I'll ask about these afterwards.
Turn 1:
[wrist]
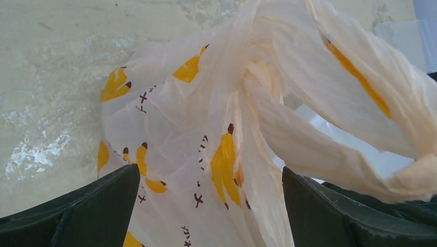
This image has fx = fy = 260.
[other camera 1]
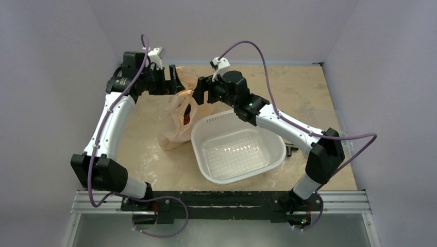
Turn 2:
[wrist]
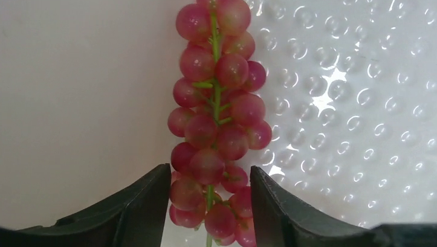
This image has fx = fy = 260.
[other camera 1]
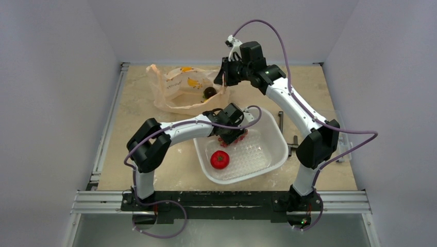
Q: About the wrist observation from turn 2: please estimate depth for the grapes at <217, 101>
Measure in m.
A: 0.142 m
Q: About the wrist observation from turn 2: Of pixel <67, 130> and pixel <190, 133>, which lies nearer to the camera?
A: Pixel <190, 133>
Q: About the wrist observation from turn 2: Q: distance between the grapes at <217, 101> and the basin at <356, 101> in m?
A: 0.090 m
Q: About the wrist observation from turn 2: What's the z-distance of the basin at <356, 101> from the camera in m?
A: 0.161 m
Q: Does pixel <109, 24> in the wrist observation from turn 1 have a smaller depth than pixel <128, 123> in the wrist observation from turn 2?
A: No
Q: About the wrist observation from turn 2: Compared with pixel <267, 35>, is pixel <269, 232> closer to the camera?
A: Yes
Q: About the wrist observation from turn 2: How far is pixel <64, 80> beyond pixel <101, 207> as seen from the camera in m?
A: 0.090 m
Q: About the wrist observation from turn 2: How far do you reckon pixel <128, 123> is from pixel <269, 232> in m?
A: 0.127 m
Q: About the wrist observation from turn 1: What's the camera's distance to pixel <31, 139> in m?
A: 0.330 m
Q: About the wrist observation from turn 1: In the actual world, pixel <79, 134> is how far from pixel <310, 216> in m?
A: 0.336 m
